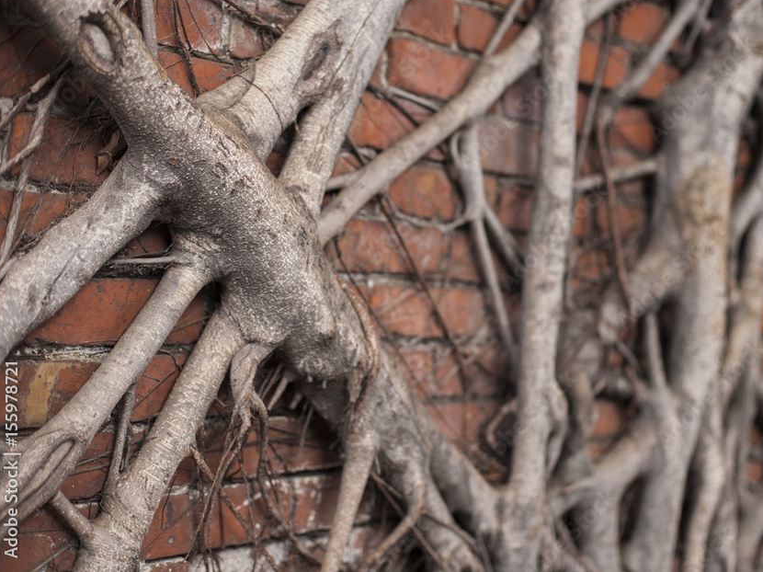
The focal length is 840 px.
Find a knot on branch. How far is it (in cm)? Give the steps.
Location: (101, 42)
Endpoints: (93, 12), (109, 74)
Apparent size = √((109 - 93)² + (74 - 12)²) = 64 px
Actual size ≈ 5.9 cm
Distance = focal length · actual size / apparent size = 840 · 5.9 / 64 = 77.4 cm
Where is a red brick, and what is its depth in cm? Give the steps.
Location: (110, 314)
Endpoints: (26, 337), (204, 306)
Apparent size = √((204 - 26)² + (337 - 306)²) = 181 px
Actual size ≈ 18.7 cm
Distance = focal length · actual size / apparent size = 840 · 18.7 / 181 = 86.8 cm
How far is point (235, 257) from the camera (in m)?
0.876
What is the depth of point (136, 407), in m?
0.888
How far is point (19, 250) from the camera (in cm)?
81.2
